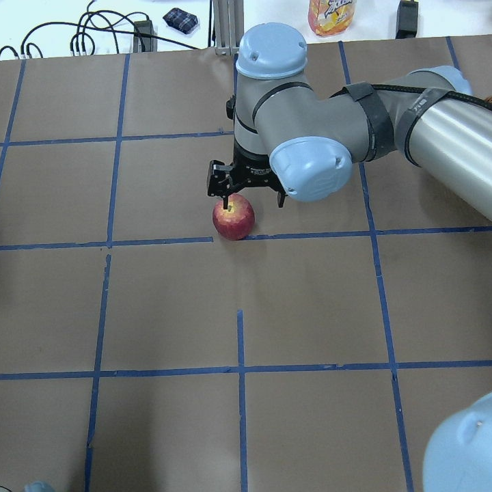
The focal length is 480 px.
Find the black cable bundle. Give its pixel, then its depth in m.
(142, 29), 1.182 m
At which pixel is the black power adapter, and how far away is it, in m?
(407, 11), 1.175 m
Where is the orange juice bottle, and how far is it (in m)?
(326, 18), 1.147 m
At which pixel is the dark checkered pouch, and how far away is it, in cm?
(184, 22), 121.0 cm
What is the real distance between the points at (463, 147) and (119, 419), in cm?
63.3
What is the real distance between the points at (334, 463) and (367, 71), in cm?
78.5
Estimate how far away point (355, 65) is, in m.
1.038
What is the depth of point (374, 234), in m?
0.873
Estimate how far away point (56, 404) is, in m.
0.776
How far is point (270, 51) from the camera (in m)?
0.505
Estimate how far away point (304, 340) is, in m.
0.801
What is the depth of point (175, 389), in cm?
77.6
